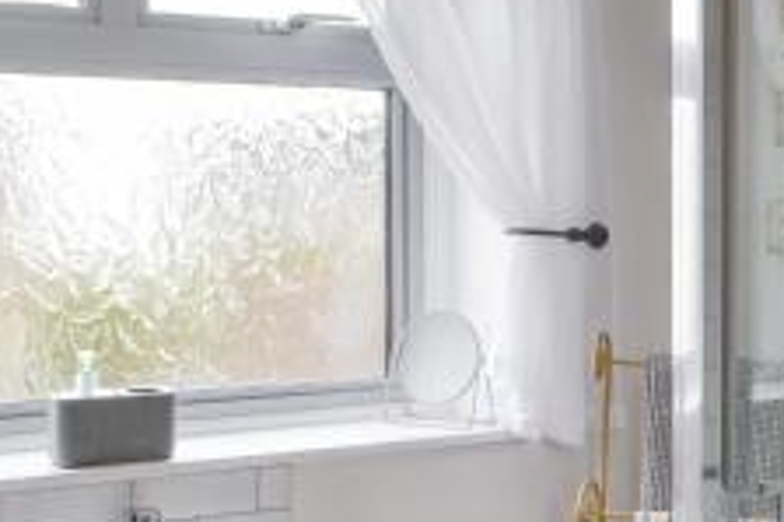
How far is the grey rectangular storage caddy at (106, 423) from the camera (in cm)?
253.7
